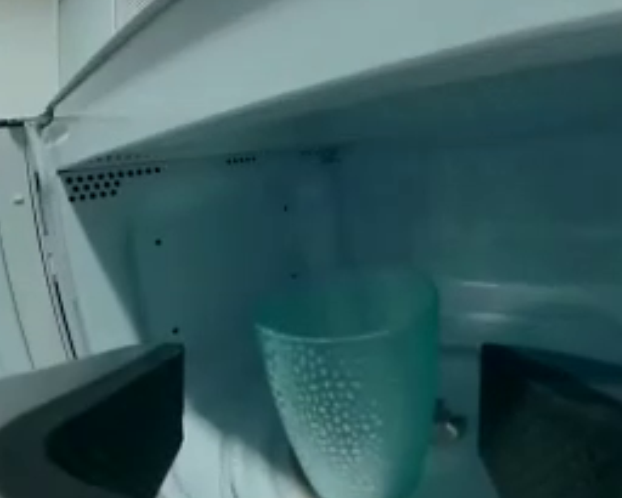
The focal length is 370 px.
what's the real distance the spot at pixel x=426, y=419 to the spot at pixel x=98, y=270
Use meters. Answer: ~0.181m.
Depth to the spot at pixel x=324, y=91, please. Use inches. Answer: ~2.2in.
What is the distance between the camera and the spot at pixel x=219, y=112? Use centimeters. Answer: ~7.2cm.
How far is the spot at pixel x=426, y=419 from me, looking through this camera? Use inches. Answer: ~5.8in.
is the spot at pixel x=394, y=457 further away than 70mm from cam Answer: Yes.
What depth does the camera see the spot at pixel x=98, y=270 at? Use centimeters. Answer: ~19.4cm.
